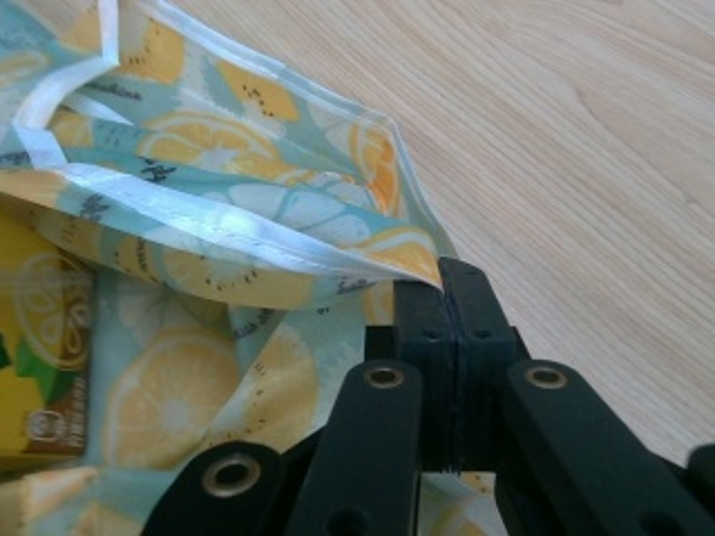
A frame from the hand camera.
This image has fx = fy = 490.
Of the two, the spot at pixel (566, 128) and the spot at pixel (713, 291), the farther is the spot at pixel (566, 128).
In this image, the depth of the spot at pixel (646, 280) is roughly 147 mm.
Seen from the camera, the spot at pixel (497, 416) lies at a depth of 75 mm.
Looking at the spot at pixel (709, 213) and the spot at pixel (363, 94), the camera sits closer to the spot at pixel (709, 213).
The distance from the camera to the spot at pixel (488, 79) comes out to 187 mm.
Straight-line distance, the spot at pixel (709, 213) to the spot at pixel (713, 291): 28 mm.
